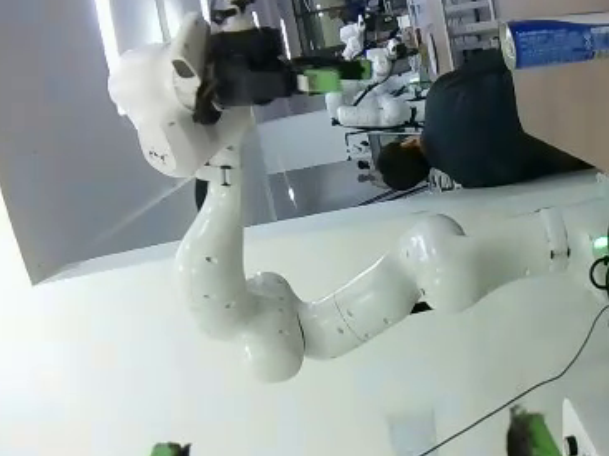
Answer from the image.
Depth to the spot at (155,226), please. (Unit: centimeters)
370.5 cm

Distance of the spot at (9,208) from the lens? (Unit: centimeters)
225.3 cm

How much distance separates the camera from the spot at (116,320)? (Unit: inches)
87.9 in

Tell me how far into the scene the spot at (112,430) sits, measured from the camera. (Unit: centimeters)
235.2 cm

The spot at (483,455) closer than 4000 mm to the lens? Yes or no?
yes

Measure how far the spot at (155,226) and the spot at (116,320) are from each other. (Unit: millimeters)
1533 mm

